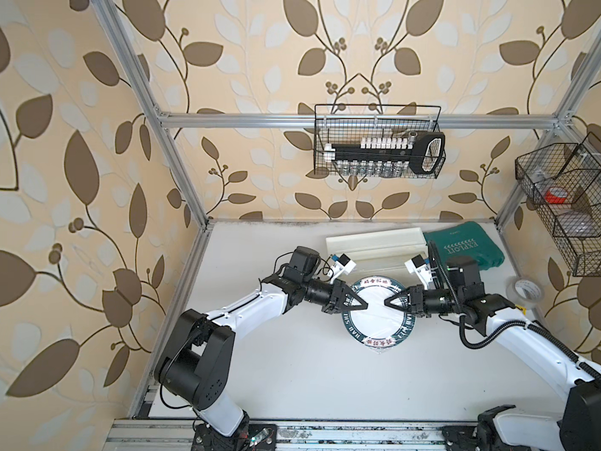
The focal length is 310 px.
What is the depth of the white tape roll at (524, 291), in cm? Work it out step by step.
Physical span ≈ 11.8 cm
Edge pixels: (506, 284), (543, 298)
Span in pixels = √((543 − 506)² + (298 − 284)²) = 40 px
Distance = focal length × physical span / span in pixels = 310 × 11.8 / 40 = 91.5 cm
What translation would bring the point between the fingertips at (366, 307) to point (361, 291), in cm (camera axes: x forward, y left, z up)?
1.1, 1.3, 3.9
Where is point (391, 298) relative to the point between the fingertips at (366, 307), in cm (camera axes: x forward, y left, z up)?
-1.2, -5.8, 2.4
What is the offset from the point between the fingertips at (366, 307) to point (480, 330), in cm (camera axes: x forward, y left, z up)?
-16.8, -20.2, -1.6
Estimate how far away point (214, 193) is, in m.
1.172
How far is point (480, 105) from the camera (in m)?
0.915
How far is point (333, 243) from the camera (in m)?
1.051
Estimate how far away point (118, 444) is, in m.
0.755
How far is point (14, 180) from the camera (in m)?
0.542
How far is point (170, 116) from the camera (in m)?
0.931
